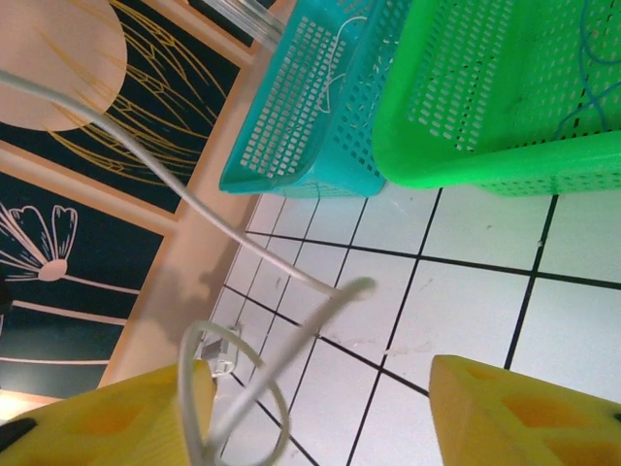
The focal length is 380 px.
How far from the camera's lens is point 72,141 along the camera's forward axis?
1.983ft

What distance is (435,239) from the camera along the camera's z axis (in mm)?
326

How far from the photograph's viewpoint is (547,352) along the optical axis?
0.733 ft

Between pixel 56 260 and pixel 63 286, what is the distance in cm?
4.4

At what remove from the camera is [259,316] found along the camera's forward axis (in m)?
0.521

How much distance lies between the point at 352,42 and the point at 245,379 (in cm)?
51.9

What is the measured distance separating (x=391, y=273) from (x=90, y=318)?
0.533m

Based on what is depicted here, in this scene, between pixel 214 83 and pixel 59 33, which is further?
pixel 214 83

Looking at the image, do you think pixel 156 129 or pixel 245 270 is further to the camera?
pixel 156 129

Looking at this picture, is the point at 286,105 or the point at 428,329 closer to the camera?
the point at 428,329

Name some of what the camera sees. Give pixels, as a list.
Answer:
- white cable (243,238)

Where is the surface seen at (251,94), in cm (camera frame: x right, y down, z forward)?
(-11.4, -27.9, 74.8)

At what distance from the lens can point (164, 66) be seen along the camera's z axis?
66.4 cm

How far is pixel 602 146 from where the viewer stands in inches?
5.78

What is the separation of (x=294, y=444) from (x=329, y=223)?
24.1cm

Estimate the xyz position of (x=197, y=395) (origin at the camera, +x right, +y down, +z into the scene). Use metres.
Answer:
(-0.025, 0.035, 0.083)

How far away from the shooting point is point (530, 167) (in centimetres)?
17.1

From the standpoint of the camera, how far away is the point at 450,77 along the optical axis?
0.300 meters
